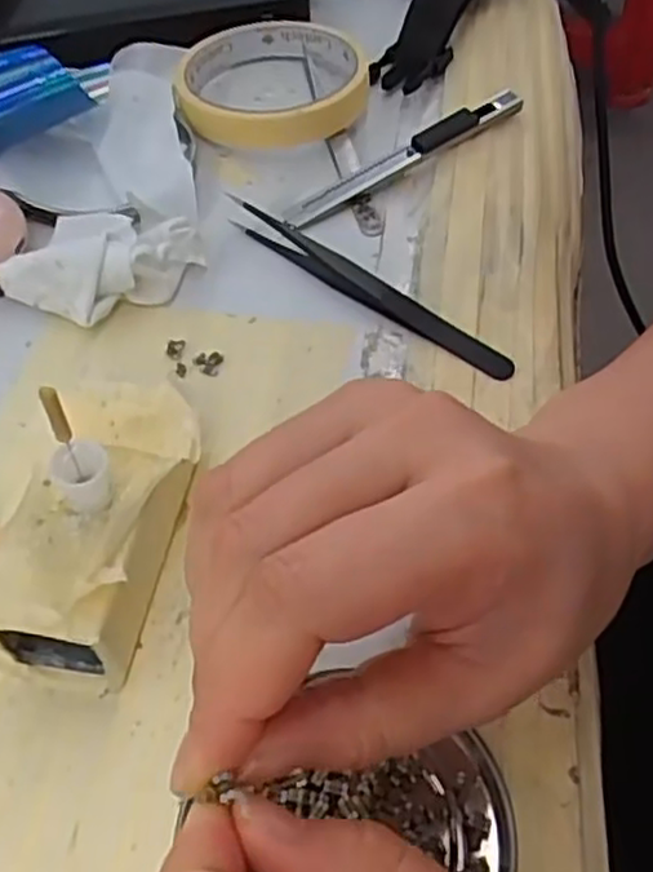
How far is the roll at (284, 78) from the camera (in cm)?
38.7
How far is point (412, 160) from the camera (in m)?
0.360
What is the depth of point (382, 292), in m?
0.316
